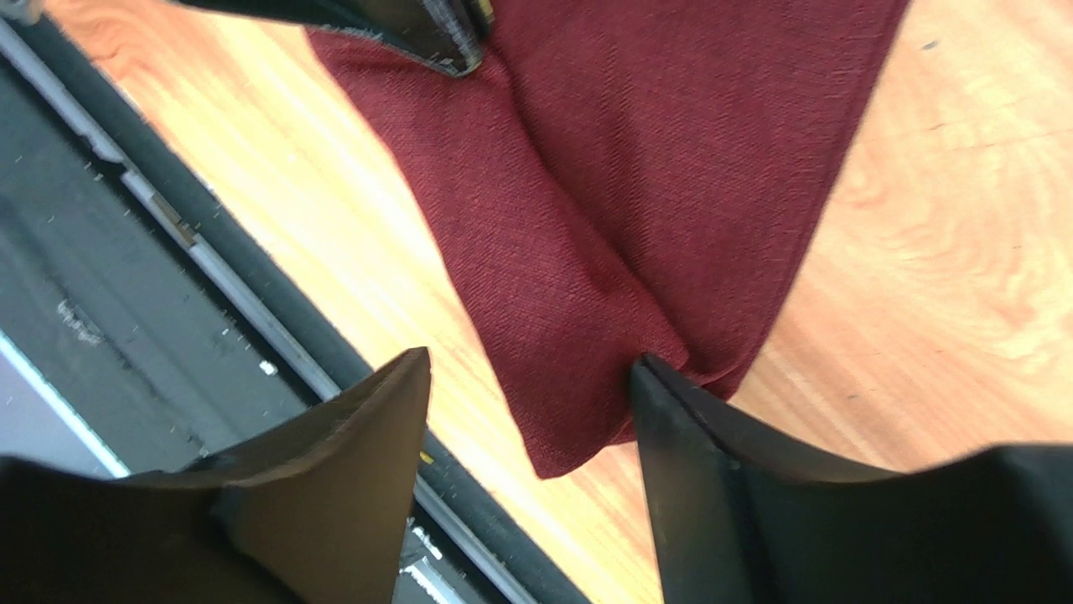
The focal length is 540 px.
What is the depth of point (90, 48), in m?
0.218
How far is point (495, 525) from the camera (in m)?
0.228
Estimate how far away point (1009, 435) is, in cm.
15.2
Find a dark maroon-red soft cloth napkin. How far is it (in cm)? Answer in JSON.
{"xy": [620, 164], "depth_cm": 16.4}
